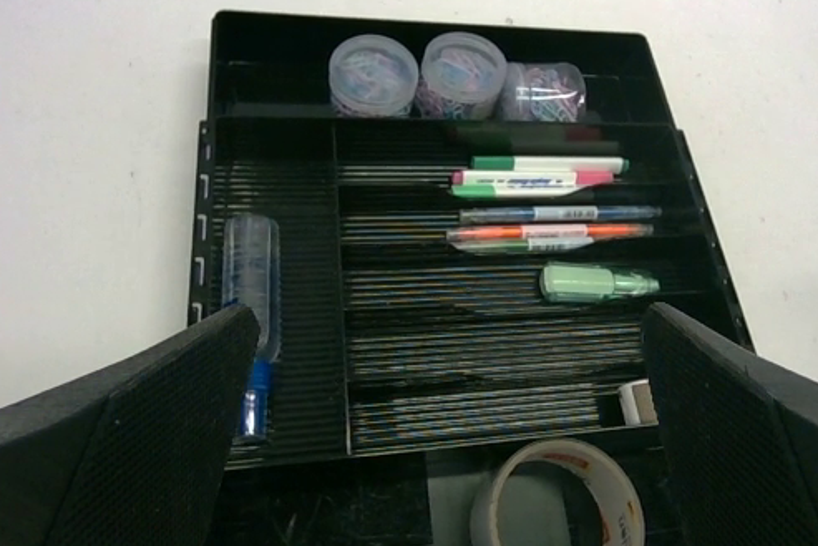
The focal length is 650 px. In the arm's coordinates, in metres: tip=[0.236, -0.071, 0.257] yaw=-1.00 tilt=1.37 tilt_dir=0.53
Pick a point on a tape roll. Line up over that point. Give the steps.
Tape roll: at (616, 495)
Where the gripper would land: (371, 504)
Gap right in the picture ≈ 0.133 m
Gap up in the picture ≈ 0.004 m
Picture right, in the arm's axes = (cos(yaw), sin(yaw)) = (cos(-1.00), sin(-1.00)) = (0.540, -0.841)
Picture up, in the arm's axes = (-sin(yaw), cos(yaw)) = (0.841, 0.540)
Move = gap right × picture right + gap up × picture up = 0.133 × (0.540, -0.841) + 0.004 × (0.841, 0.540) = (0.075, -0.110) m
Goal = tip + move = (0.236, -0.071) + (0.075, -0.110) = (0.311, -0.181) m
Length of the move = √(0.075² + (-0.110)²) = 0.133 m
Lined up before the move (within 0.02 m)? 0.133 ≥ 0.02, so no
